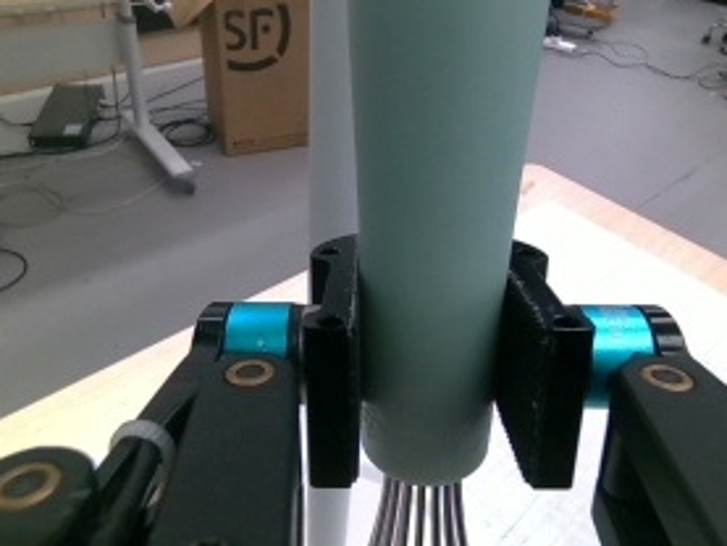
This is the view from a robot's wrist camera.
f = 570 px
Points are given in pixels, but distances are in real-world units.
**Question:** What's the distance between point (127, 229) and point (32, 206)? Roughly is fine.
**Answer:** 0.3 m

**Question:** What is the depth value of point (32, 206)? Roughly is fine.
**Answer:** 1.7 m

**Question:** Please tell me the depth of point (98, 345) as seen from the camera. Roughly is fine.
**Answer:** 1.3 m

**Question:** point (51, 148) vs point (127, 229), which is further away
**Answer:** point (51, 148)

**Question:** Need the closer of point (80, 224) and point (581, 526) to the camera.
**Answer:** point (581, 526)

**Question:** Give the 3D distance separating point (581, 526) and point (80, 224). Roughly is fine.
**Answer:** 1.6 m

**Question:** How far away does point (51, 122) sit from the point where this was shot? Roughly is fine.
**Answer:** 2.0 m

